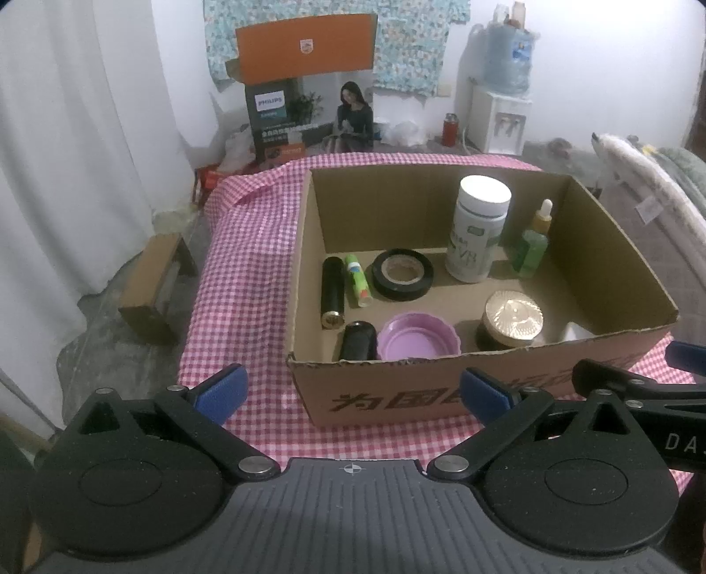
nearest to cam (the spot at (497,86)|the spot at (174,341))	The spot at (174,341).
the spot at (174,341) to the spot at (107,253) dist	20.5 inches.
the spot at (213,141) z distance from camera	57.2 inches.
